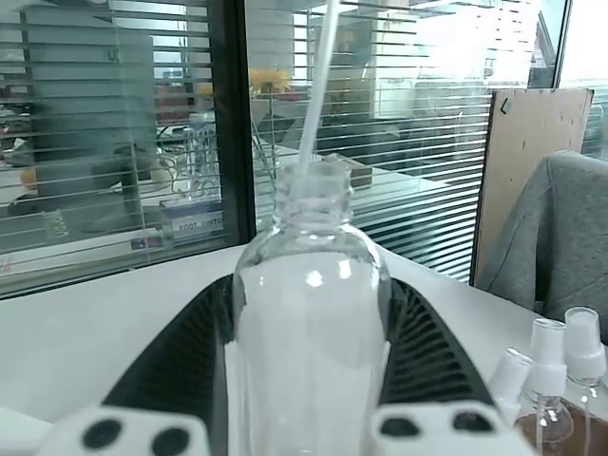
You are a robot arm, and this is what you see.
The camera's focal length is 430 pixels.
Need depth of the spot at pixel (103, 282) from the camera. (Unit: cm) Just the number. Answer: 64
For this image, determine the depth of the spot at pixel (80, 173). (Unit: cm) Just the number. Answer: 72
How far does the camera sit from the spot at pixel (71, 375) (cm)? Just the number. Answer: 44
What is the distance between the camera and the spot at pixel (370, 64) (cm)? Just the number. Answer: 94
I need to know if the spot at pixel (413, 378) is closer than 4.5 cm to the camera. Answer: no
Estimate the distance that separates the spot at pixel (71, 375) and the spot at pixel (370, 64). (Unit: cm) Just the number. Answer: 80
